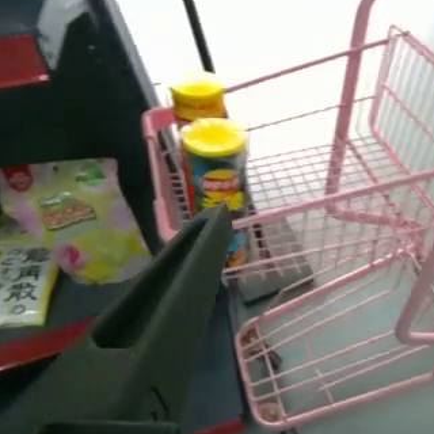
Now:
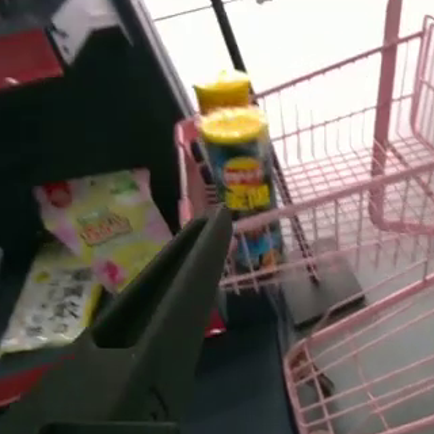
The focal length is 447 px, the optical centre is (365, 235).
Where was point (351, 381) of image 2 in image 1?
[300, 358]
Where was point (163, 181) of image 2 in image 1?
[122, 162]
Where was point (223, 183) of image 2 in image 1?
[200, 189]
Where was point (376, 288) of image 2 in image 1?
[326, 271]
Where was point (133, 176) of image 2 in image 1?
[100, 166]
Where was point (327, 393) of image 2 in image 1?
[276, 369]
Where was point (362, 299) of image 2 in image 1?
[312, 280]
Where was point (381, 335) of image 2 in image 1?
[329, 315]
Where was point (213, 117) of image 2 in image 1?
[193, 127]
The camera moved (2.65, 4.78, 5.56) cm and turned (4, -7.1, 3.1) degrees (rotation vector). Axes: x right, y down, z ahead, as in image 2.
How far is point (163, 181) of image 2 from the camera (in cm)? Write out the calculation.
Same point in image 1: (122, 162)
Lens distortion: small
Without the rotation = (122, 162) rotated by (-4, 7.1, -3.1) degrees = (189, 208)
Parallax in y = 208 - 181 = 27 px
Pixels from centre = 208 - 235 = -27 px
Depth = (focal length · move down - pixels from centre · move ahead) / parallax = (447 · 4.78 - (-27) · 5.56) / 27 = (2136.66 - (-150.12)) / 27 = 2286.78 / 27 = 84.7 cm
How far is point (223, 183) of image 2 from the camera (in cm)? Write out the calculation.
Same point in image 1: (200, 189)
Lens distortion: small
Without the rotation = (200, 189) rotated by (-4, 7.1, -3.1) degrees = (260, 229)
Parallax in y = 229 - 183 = 46 px
Pixels from centre = 229 - 235 = -6 px
Depth = (focal length · move down - pixels from centre · move ahead) / parallax = (447 · 4.78 - (-6) · 5.56) / 46 = (2136.66 - (-33.36)) / 46 = 2170.02 / 46 = 47.2 cm
